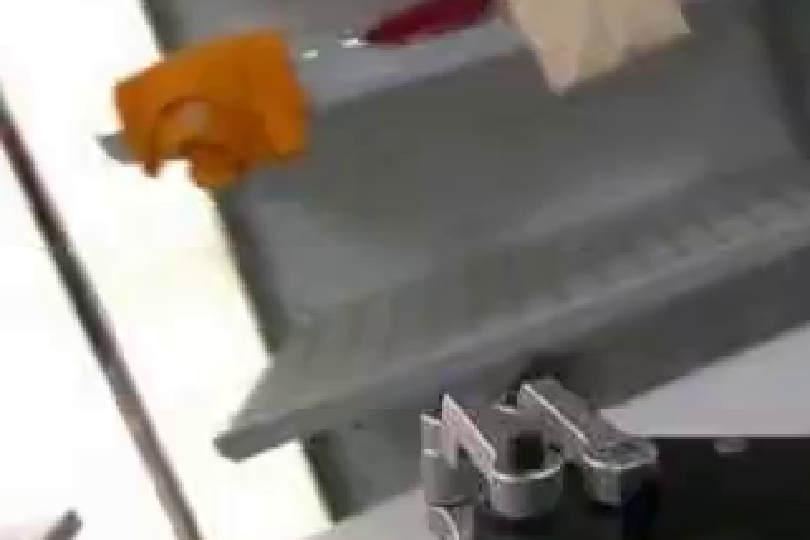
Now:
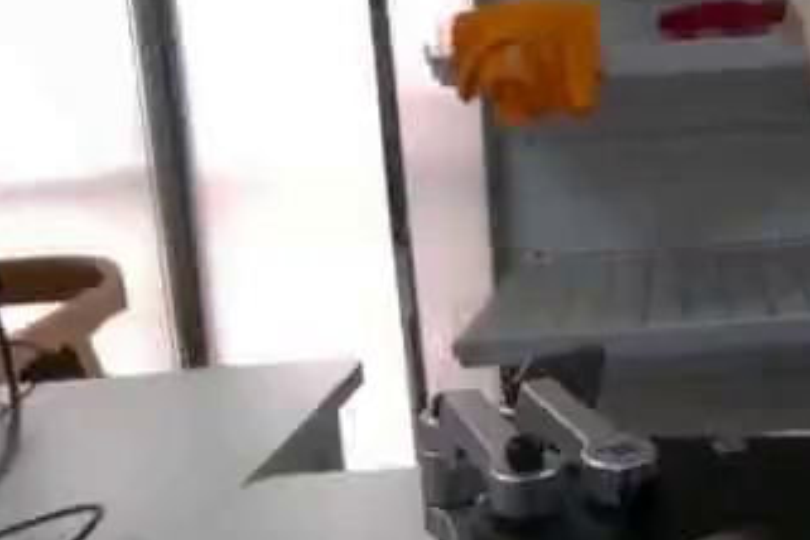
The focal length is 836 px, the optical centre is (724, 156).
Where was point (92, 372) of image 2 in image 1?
out of view
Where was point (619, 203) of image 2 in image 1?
[389, 231]
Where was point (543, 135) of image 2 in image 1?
[283, 182]
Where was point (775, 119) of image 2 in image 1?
[531, 105]
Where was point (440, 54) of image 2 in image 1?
[110, 130]
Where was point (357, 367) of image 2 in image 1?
[68, 514]
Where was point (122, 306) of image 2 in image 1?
out of view
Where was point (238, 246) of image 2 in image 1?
out of view
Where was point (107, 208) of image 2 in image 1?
out of view
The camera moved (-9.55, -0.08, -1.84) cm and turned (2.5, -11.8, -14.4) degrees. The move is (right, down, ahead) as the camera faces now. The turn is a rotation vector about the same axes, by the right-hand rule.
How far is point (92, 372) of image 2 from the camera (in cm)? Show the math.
Same point in image 1: out of view, so can't triangulate
Depth by eye ≈ 136.4 cm
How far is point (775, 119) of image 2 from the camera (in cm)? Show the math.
Same point in image 1: (531, 105)
Lens distortion: small
Without the rotation = (531, 105) rotated by (-2.5, 11.8, 14.4) degrees = (719, 118)
Parallax in x = 719 - 775 = -56 px
Pixels from centre = 719 - 724 = -5 px
Depth = (focal length * move right - pixels from centre * move ahead) / parallax = (836 * (-9.55) - (-5) * (-1.84)) / (-56) = (-7983.8 - 9.2) / (-56) = -7993 / (-56) = 142.7 cm
